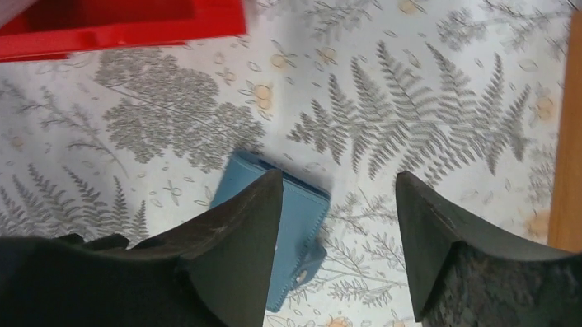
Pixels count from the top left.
How far does the hand need to go straight ahead to be even with the card holder at (306, 216)?
About 1.1 in.
My fingers vs the card holder at (306, 216): how far apart, left to right?
0.9 in left.
